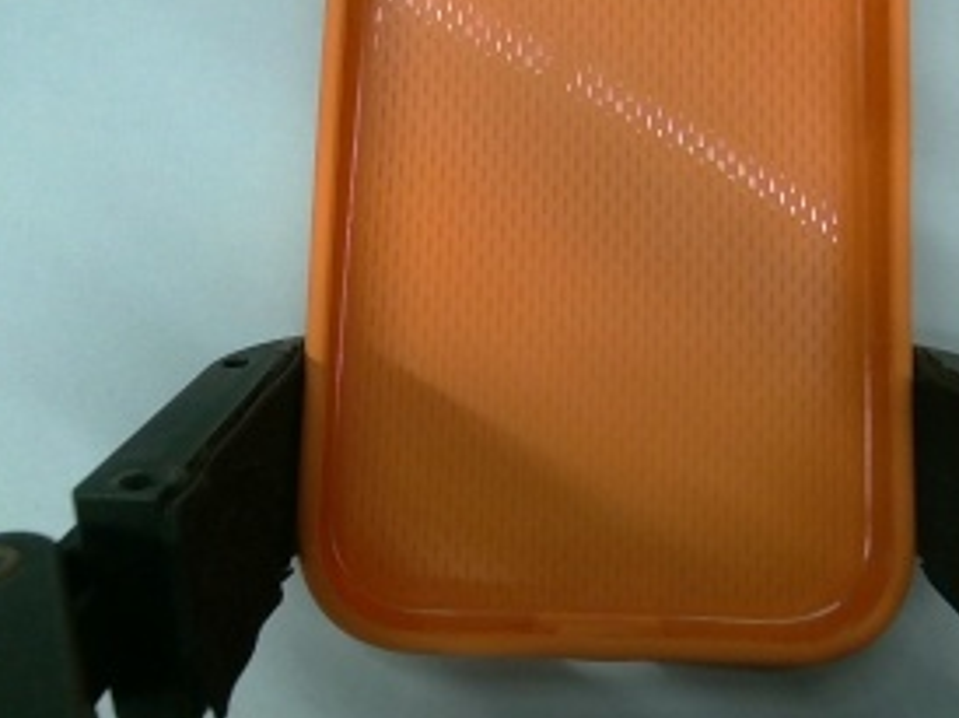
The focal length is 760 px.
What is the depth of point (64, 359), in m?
0.106
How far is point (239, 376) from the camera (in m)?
0.078
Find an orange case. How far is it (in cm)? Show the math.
Position in the image: (610, 422)
Edge pixels: (313, 283), (908, 283)
Span in pixels = 908 - 313 = 595 px
Real span ≈ 6.7 cm
Distance from the camera = focal length × real span / span in pixels = 760 × 6.7 / 595 = 8.6 cm
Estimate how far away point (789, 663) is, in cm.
8.0
